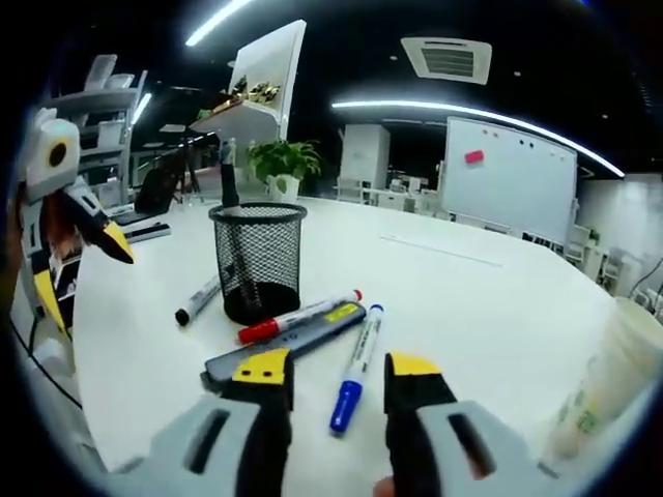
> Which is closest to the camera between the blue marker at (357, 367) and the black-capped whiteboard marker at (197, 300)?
blue marker
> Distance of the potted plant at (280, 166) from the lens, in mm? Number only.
863
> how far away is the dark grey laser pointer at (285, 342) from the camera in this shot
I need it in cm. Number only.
14.7
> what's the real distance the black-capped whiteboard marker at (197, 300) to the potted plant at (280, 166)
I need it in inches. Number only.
31.8
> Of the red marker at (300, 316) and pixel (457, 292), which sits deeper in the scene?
pixel (457, 292)
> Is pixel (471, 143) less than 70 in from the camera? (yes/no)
Yes
